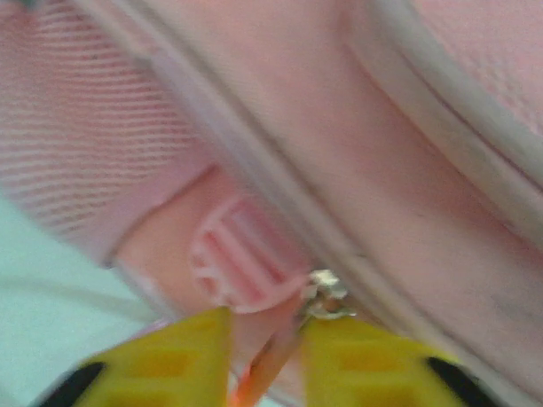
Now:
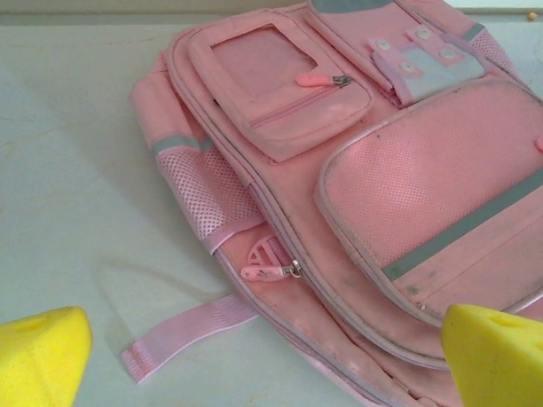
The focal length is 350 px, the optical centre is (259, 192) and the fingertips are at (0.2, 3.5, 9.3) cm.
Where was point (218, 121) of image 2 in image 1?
out of view
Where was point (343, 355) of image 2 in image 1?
out of view
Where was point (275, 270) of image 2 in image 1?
[259, 296]
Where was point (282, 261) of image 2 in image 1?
[278, 268]
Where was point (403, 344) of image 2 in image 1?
out of view
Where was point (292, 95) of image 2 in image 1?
out of view
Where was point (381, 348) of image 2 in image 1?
out of view
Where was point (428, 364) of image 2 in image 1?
out of view
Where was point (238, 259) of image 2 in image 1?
[167, 275]
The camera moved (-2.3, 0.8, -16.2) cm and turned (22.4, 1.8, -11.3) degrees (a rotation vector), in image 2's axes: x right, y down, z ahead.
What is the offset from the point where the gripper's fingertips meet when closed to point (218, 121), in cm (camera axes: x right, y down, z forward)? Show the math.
Match in image 1: out of view, so can't triangulate
Depth by eye ≈ 27.1 cm
Right of the camera = (x - centre x) * depth / focal length = (218 - 259) * 27.1 / 350 = -3.2 cm
Down from the camera = (y - centre y) * depth / focal length = (121 - 192) * 27.1 / 350 = -5.5 cm
From the fingertips = (right, down, depth) - fingertips = (-3.2, -5.5, 27.1) - (0.2, 3.5, 9.3) = (-3.4, -9.0, 17.8) cm
Between the fingers? no
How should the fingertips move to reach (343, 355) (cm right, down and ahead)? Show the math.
Match in image 1: out of view, so can't triangulate
Depth by eye ≈ 21.9 cm
Right of the camera = (x - centre x) * depth / focal length = (343 - 259) * 21.9 / 350 = 5.3 cm
Down from the camera = (y - centre y) * depth / focal length = (355 - 192) * 21.9 / 350 = 10.2 cm
From the fingertips = (right, down, depth) - fingertips = (5.3, 10.2, 21.9) - (0.2, 3.5, 9.3) = (5.1, 6.7, 12.6) cm
Between the fingers? no
